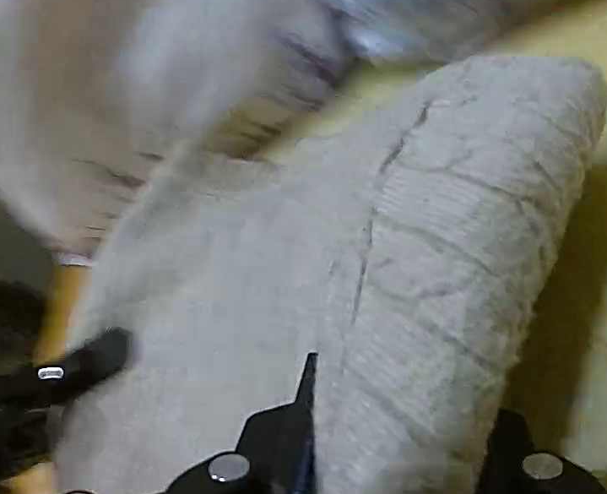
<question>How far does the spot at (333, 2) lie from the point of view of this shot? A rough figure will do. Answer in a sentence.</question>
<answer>Its depth is about 0.24 m.</answer>
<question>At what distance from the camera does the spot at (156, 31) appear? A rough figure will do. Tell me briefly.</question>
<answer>Roughly 0.29 m.</answer>
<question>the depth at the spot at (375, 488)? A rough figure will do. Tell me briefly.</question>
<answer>Somewhere near 0.08 m.</answer>
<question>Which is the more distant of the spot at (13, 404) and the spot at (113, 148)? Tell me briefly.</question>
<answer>Looks like the spot at (113, 148).</answer>
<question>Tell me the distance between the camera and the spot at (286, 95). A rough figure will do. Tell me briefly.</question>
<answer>0.29 m, roughly.</answer>
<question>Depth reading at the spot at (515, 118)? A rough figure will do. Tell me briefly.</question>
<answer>Looks like 0.11 m.</answer>
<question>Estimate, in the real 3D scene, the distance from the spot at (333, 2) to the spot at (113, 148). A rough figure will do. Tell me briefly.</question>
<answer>Around 0.21 m.</answer>
